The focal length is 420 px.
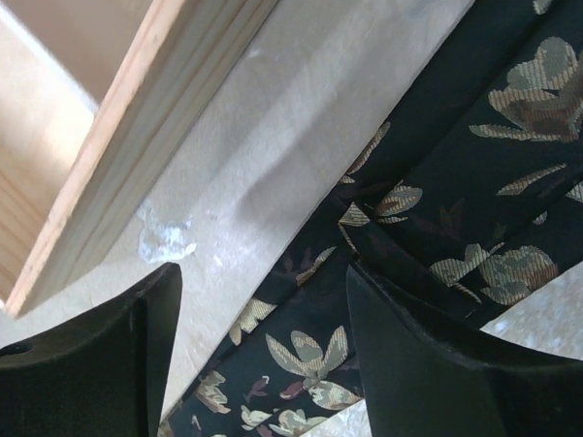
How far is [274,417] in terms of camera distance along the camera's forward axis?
0.193 metres

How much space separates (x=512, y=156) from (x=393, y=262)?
0.049 m

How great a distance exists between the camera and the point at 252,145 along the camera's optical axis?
5.96 inches

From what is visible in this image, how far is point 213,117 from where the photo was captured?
15.2 cm

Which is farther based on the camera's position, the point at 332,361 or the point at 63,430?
the point at 332,361

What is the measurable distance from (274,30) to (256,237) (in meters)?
0.075

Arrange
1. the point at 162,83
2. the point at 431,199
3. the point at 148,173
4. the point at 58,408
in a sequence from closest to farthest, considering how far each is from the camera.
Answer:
the point at 58,408 < the point at 162,83 < the point at 431,199 < the point at 148,173

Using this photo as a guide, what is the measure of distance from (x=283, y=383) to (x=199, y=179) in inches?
3.77

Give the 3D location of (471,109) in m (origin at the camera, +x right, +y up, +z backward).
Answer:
(0.051, 0.031, -0.122)

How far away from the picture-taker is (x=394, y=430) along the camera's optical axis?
9.8cm

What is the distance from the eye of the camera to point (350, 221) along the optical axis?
5.76 inches

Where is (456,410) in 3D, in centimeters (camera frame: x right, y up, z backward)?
(2.6, -3.0, -6.6)

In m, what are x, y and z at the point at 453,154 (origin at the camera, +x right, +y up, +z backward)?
(0.048, 0.019, -0.128)

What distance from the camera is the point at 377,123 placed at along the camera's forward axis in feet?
0.438

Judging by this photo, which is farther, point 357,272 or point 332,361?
point 332,361

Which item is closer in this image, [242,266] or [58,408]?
[58,408]

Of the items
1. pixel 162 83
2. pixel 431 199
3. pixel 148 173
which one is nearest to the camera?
pixel 162 83

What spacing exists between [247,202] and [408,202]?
0.059m

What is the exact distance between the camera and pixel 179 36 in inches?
3.90

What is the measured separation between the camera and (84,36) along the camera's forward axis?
11.7 cm

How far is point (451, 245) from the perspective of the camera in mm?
138

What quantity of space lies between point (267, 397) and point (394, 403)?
107 millimetres

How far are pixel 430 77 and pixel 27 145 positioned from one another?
173 millimetres
